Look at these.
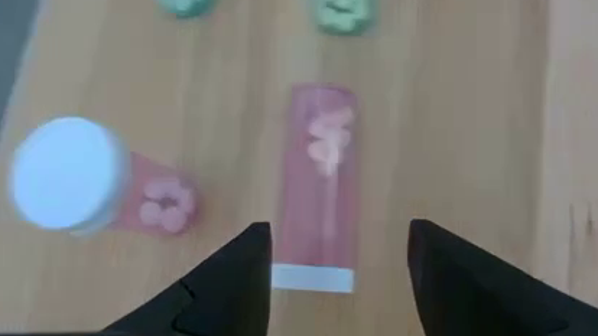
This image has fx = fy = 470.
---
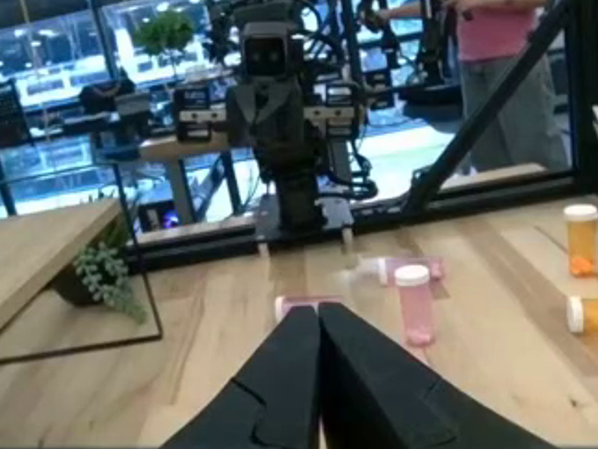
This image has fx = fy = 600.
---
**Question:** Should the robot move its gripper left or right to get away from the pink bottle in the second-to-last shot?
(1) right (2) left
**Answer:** (1) right

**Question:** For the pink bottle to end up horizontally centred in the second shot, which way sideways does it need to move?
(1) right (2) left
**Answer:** (2) left

